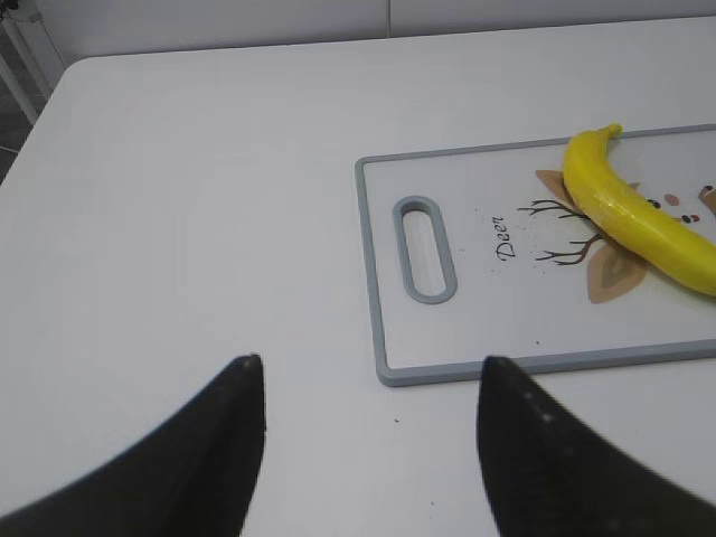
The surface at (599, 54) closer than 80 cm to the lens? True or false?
True.
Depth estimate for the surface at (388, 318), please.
39.9 cm.
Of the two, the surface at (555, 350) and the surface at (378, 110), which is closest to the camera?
The surface at (555, 350).
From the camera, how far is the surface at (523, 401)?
9.6 cm.
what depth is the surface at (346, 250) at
44.8 cm.
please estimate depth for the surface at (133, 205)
49.4 cm.
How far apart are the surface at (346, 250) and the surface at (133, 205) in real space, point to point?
20.1 cm.
